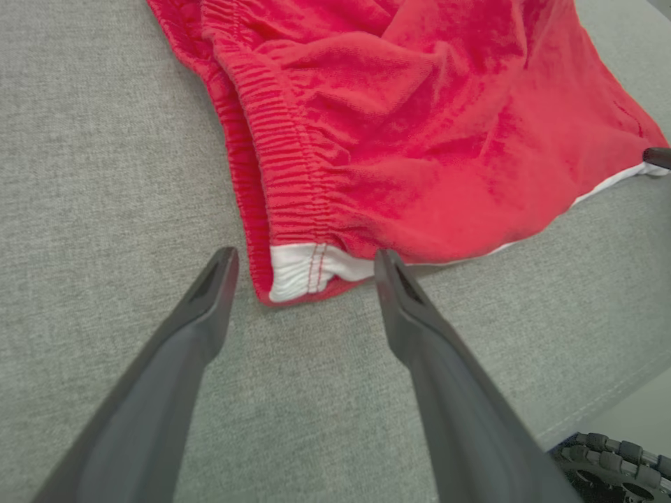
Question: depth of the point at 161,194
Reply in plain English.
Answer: The distance between the lens and the point at 161,194 is 12.7cm.

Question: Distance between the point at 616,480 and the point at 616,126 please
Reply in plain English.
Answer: The real-world distance between the point at 616,480 and the point at 616,126 is approximately 38.0cm.

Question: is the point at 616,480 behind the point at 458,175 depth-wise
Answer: Yes

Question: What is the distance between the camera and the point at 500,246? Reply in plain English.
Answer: Judging by eye, the point at 500,246 is 16.3cm from the camera.

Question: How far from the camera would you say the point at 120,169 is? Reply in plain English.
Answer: Relative to the camera, the point at 120,169 sits at a depth of 12.4cm.

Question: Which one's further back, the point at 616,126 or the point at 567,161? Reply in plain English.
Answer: Seen from the camera, of the point at 616,126 and the point at 567,161 the further one is the point at 616,126.

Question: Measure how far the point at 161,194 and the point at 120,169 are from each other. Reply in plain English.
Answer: The vector from the point at 161,194 to the point at 120,169 has a length of 1.9cm.

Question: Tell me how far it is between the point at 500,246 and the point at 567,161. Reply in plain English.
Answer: In the real scene, the point at 500,246 and the point at 567,161 are separated by 8.6cm, point to point.

